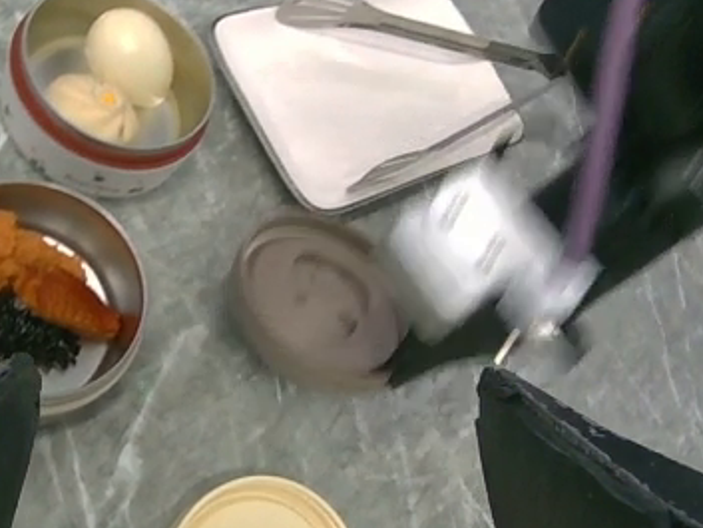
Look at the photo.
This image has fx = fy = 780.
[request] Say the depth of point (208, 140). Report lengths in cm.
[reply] approximately 50.8 centimetres
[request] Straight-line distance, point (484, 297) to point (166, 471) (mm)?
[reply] approximately 223 millimetres
